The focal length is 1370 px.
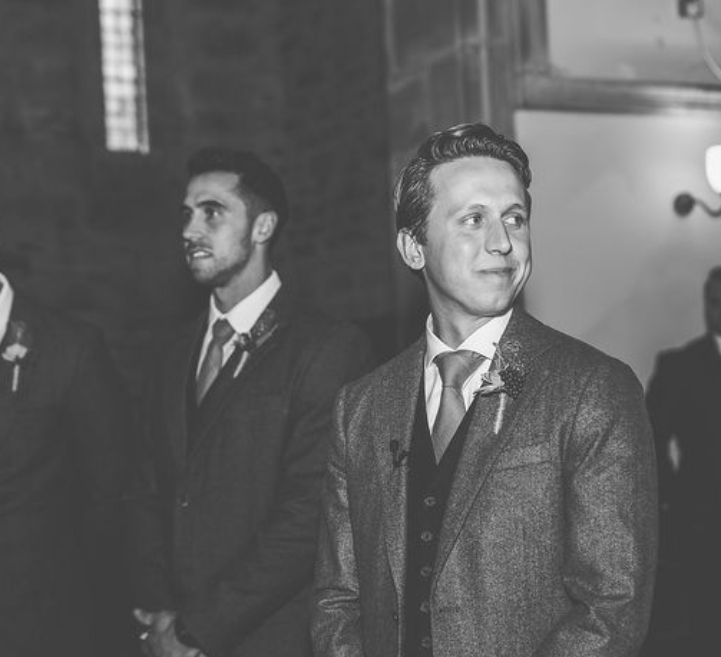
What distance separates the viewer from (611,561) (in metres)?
1.82

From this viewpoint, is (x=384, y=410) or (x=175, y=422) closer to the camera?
(x=384, y=410)

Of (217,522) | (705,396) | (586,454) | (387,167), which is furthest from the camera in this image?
(387,167)

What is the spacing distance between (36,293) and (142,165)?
123 cm

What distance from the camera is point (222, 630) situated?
268 centimetres

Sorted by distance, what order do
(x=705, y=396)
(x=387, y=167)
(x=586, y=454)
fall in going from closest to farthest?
(x=586, y=454) → (x=705, y=396) → (x=387, y=167)

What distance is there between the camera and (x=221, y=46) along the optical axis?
406 inches

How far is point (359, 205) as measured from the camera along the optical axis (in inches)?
380

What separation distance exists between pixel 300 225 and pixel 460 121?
14.9ft

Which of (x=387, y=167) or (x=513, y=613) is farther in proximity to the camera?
(x=387, y=167)

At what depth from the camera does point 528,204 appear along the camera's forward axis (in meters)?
2.06

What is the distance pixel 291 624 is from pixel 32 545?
61 cm

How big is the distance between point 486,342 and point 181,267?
26.2ft

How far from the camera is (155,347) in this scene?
9.76 metres

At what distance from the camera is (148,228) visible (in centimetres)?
988

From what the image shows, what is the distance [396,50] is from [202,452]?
3.78 m

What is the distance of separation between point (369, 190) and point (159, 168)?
1603 mm

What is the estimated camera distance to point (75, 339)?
10.2 ft

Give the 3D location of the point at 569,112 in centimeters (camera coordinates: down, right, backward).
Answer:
(-101, 98, -654)

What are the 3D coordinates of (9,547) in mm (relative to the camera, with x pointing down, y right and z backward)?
(473, -760, -2927)

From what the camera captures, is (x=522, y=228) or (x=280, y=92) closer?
(x=522, y=228)

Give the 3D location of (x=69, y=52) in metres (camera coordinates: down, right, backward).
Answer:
(-1.97, -2.08, -9.82)

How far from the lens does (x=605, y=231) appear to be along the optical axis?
667 centimetres
